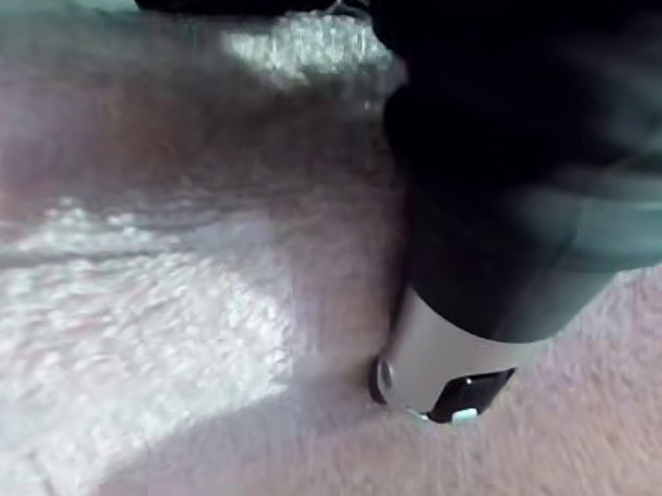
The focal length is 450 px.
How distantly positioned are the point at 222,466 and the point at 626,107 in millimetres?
114

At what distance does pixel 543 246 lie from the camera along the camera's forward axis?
75 mm

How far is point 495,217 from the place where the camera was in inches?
3.02

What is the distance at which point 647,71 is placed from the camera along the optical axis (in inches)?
2.23

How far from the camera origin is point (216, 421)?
11.6 cm

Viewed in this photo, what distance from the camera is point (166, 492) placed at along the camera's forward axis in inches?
4.70

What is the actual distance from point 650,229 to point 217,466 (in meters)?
0.108

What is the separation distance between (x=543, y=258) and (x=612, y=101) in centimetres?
2.8

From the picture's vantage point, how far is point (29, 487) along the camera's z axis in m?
0.126

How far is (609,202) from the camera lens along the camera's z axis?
2.78 inches

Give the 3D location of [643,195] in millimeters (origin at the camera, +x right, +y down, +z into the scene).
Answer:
(52, -9, 69)

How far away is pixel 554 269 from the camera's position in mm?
76

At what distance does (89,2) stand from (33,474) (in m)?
0.110

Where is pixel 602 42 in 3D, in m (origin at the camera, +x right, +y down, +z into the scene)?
(0.037, -0.028, 0.057)

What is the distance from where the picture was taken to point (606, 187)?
0.069 metres

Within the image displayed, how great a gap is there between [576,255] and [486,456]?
0.185ft

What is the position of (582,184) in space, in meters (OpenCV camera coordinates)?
(0.042, -0.011, 0.070)

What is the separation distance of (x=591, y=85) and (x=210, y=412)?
0.105 metres
